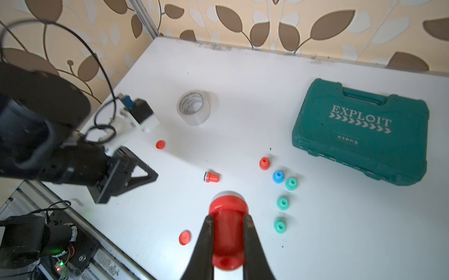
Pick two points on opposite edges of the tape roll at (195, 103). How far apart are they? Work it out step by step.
True size ≈ 11.2 cm
Opposite edges: (188, 91), (198, 124)
Size in pixels = √((198 − 188)² + (124 − 91)²) = 34 px
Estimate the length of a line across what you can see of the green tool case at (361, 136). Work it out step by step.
True size ≈ 18.5 cm
Opposite edges: (355, 168), (371, 93)
Size in pixels = √((371 − 355)² + (168 − 93)²) = 77 px
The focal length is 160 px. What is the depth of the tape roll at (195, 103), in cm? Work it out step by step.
Depth = focal length × true size ÷ size in pixels = 160 × 11.2 ÷ 34 = 52.7 cm
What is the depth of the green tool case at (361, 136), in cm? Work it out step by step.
Depth = focal length × true size ÷ size in pixels = 160 × 18.5 ÷ 77 = 38.4 cm
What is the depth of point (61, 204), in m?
0.480
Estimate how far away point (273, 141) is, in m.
0.441
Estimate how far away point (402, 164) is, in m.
0.315
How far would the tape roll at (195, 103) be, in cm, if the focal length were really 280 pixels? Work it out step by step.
Depth = focal length × true size ÷ size in pixels = 280 × 11.2 ÷ 34 = 92.2 cm
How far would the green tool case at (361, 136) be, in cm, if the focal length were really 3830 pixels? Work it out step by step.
Depth = focal length × true size ÷ size in pixels = 3830 × 18.5 ÷ 77 = 920.2 cm
